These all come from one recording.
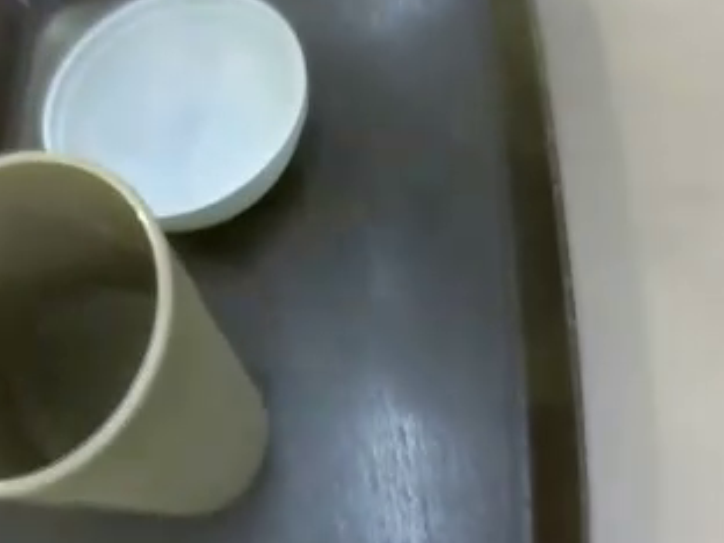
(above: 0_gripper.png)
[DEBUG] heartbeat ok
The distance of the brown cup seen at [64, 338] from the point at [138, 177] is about 122 millimeters.
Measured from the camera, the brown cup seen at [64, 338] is 273 millimeters away.
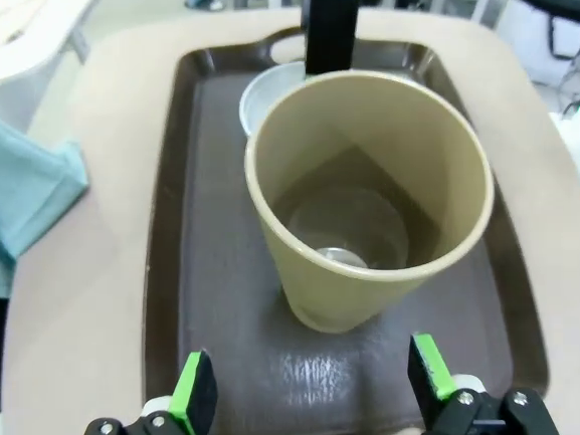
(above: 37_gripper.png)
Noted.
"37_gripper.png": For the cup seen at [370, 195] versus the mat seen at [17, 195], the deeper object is the mat.
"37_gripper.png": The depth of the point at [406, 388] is 228 millimeters.
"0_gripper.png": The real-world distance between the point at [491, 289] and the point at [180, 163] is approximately 150 millimeters.
